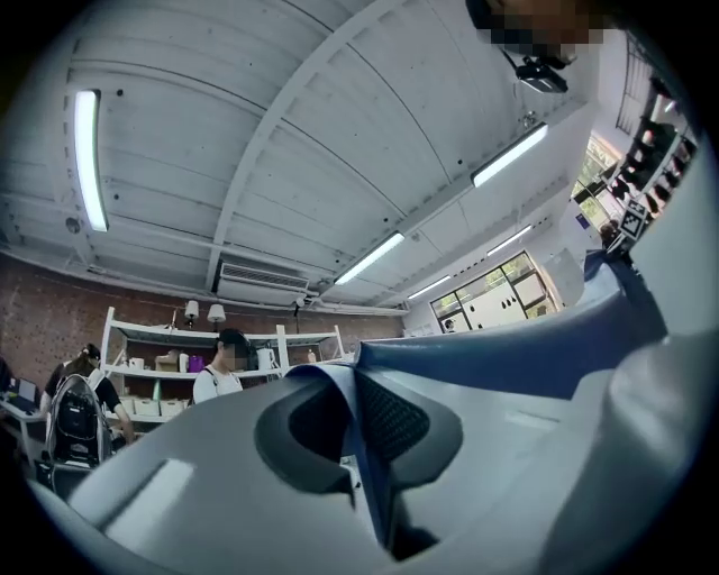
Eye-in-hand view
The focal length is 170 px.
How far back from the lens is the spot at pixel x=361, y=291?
13.5 ft

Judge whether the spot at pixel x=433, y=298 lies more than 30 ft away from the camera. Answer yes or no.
no

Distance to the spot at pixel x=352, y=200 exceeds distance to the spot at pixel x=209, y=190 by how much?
2.0 ft

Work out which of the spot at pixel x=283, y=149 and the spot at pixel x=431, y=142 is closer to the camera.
the spot at pixel x=283, y=149

